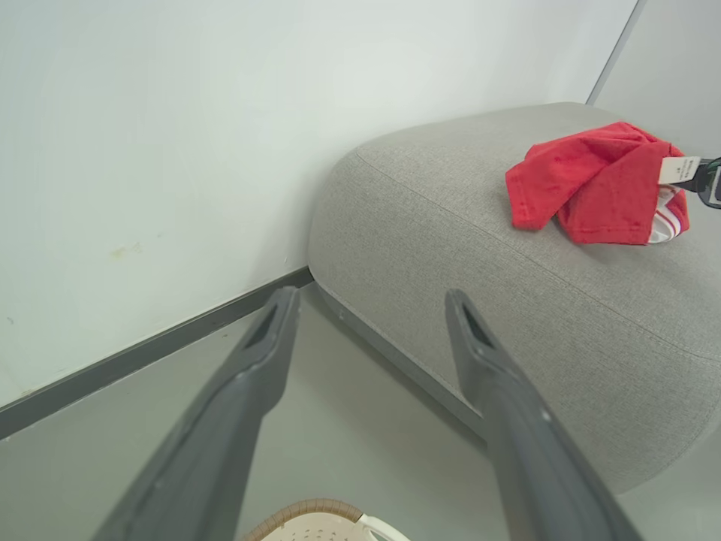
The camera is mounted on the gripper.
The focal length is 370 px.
Q: Taking the spot at pixel <476, 40> as the closer one, how much farther is the spot at pixel <655, 55>? Use centimeters. Tell me briefly.
A: Just about 38.8 centimetres.
Q: From this vantage point, how far off is the spot at pixel <578, 296>? Use centimeters. Tell me briefly.
A: Close to 36.9 centimetres.
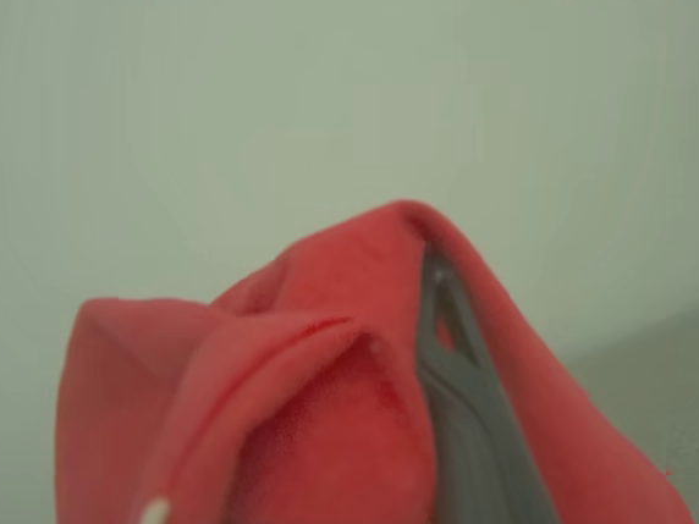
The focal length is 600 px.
Q: From this vantage point, how far off is the spot at pixel <682, 325>? Use centimeters. Tell me briefly.
A: Close to 57.2 centimetres.
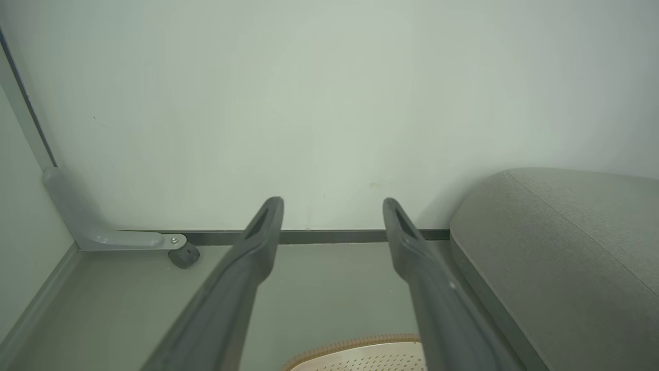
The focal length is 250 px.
Q: From this vantage point, how far off is the spot at pixel <514, 315>? Use centimeters. Tell me briefly.
A: Close to 50.1 centimetres.
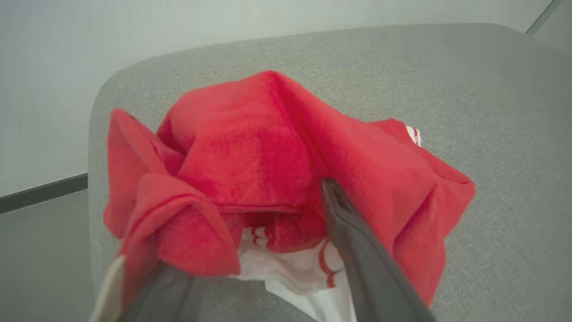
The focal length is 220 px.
Q: From this vantage point, how far off is the spot at pixel <300, 17>? Use centimeters. Tell me briefly.
A: Close to 40.0 centimetres.
